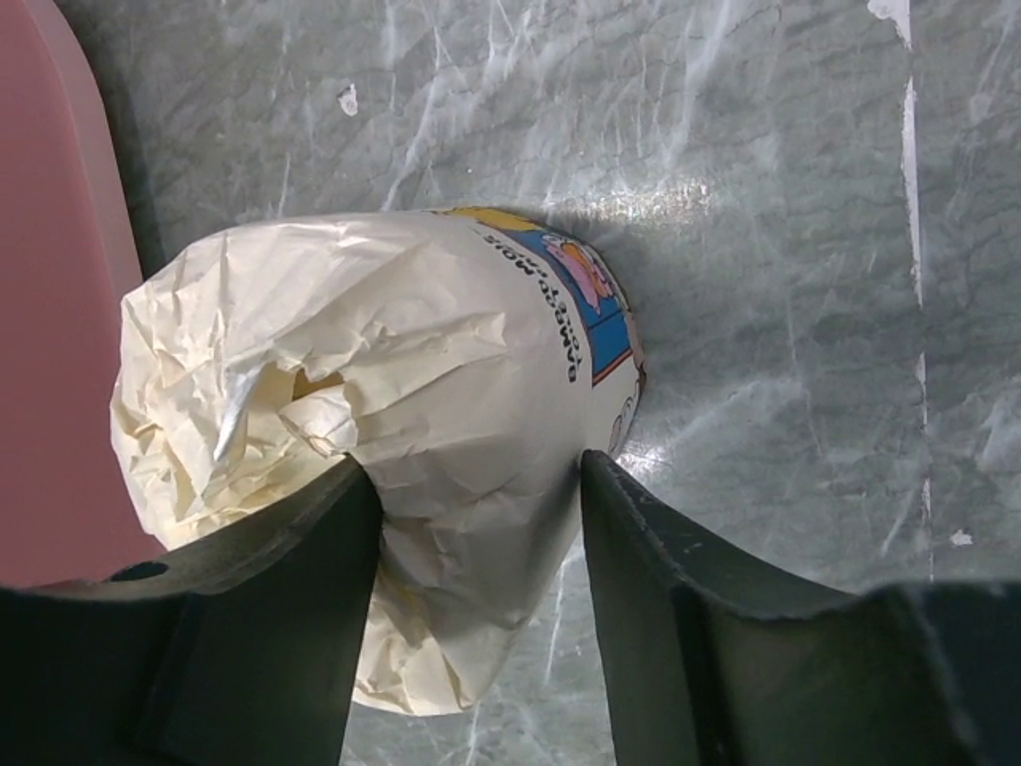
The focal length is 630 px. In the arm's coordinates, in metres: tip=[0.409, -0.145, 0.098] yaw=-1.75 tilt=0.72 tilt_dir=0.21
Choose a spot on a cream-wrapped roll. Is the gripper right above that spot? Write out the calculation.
Cream-wrapped roll: at (452, 350)
Going straight down, the gripper lands at: (483, 461)
Offset right in the image ≈ 0.004 m
Offset up in the image ≈ 0.030 m
Image right, in the arm's axes = (cos(yaw), sin(yaw)) = (cos(-1.75), sin(-1.75)) = (-0.178, -0.984)
Image up, in the arm's axes = (-sin(yaw), cos(yaw)) = (0.984, -0.178)
Move = offset right × image right + offset up × image up = 0.004 × (-0.178, -0.984) + 0.030 × (0.984, -0.178) = (0.029, -0.009) m
Target = tip + move = (0.409, -0.145) + (0.029, -0.009) = (0.438, -0.154) m
Length of the move = √(0.029² + (-0.009)²) = 0.030 m
Lined up (within 0.02 m)? 0.030 ≥ 0.02, so no
